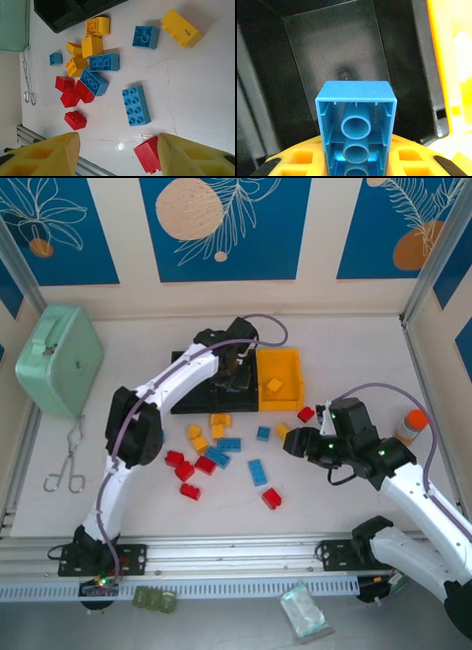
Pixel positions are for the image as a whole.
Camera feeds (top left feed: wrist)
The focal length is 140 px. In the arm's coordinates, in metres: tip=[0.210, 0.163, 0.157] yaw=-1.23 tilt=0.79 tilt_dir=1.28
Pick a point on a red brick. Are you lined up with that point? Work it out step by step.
Red brick: at (148, 154)
Spot straight below the gripper: (182, 109)
Gap right in the picture ≈ -0.038 m
Gap up in the picture ≈ -0.068 m
Picture right, in the arm's axes = (cos(yaw), sin(yaw)) = (cos(-1.23), sin(-1.23)) = (0.334, -0.942)
Picture up, in the arm's axes = (-sin(yaw), cos(yaw)) = (0.942, 0.334)
Move = gap right · picture right + gap up · picture up = -0.038 · (0.334, -0.942) + (-0.068) · (0.942, 0.334) = (-0.077, 0.013) m
Goal = tip + move = (0.210, 0.163) + (-0.077, 0.013) = (0.133, 0.176) m
Distance to move = √((-0.077)² + 0.013²) = 0.078 m
Lined up (within 0.02 m)? 0.078 ≥ 0.02, so no
